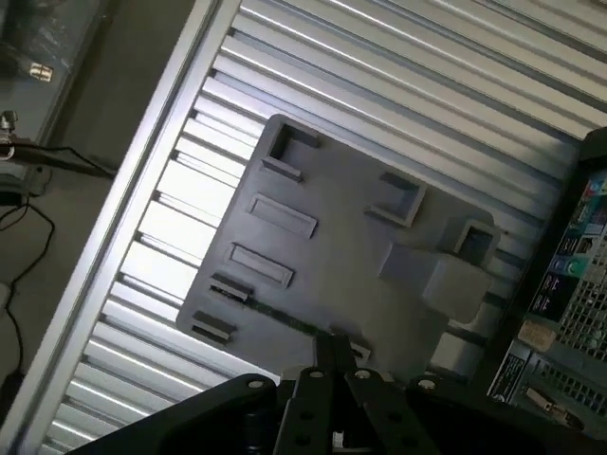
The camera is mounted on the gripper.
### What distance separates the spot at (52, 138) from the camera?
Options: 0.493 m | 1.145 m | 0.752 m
1.145 m

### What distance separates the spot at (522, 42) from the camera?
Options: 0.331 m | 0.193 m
0.331 m

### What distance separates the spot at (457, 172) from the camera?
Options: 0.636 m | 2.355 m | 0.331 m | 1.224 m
0.331 m

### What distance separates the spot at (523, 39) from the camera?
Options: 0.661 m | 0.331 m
0.331 m

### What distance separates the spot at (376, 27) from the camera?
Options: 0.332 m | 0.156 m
0.332 m

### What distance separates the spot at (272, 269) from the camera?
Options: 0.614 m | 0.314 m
0.314 m

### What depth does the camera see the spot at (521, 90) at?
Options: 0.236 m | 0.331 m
0.331 m

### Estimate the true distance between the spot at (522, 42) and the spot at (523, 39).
0.003 m

